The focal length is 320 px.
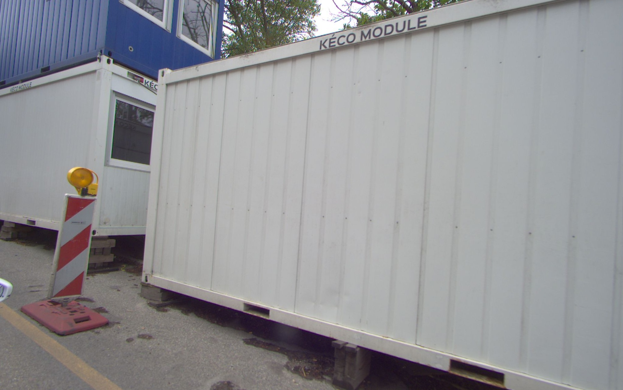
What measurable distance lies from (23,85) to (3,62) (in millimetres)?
1333

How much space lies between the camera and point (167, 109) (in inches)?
168

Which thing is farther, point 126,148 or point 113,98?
point 126,148

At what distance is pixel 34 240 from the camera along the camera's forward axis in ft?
22.0

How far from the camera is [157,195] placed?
428 centimetres

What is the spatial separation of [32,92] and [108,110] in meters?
2.47

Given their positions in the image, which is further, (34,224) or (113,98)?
(34,224)

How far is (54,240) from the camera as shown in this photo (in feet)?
23.1

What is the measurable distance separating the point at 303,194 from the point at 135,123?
729 centimetres

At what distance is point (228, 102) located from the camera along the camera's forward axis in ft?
12.2

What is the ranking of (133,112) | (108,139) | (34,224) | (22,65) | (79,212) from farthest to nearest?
1. (133,112)
2. (22,65)
3. (34,224)
4. (108,139)
5. (79,212)

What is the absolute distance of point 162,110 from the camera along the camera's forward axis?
429 cm

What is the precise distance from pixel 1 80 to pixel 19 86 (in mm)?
1150

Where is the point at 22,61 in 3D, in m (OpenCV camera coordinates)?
(-6.02, -2.83, 6.64)

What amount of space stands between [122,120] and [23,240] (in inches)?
145

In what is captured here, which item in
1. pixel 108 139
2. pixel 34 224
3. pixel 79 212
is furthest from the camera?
pixel 34 224

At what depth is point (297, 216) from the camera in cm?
318

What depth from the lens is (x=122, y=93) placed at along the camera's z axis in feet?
17.9

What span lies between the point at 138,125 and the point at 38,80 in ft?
7.65

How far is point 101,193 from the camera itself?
16.8 ft

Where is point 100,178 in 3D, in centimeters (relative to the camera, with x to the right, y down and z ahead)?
(-343, -39, 518)

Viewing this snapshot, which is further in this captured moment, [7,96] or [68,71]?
[7,96]

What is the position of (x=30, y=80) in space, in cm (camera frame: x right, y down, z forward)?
(-569, -238, 646)
